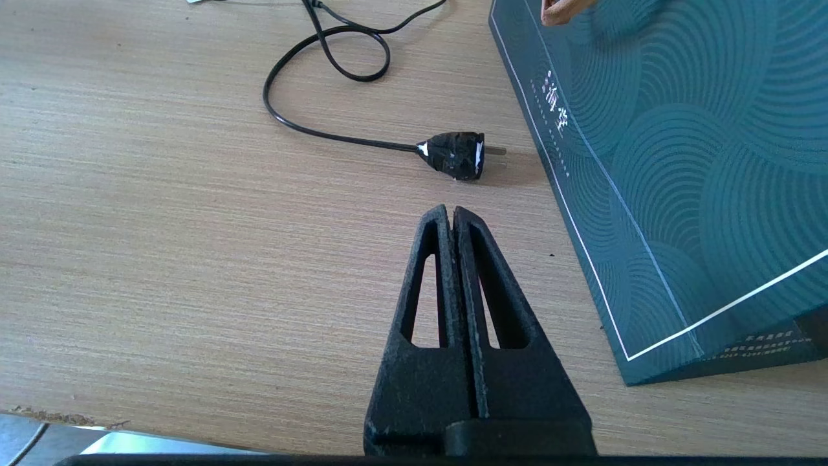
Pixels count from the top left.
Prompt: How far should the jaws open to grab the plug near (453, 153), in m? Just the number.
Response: 0.029

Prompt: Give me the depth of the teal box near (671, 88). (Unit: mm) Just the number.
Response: 169

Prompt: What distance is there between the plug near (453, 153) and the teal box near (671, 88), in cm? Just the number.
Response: 12.8

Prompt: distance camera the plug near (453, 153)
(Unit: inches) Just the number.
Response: 10.6

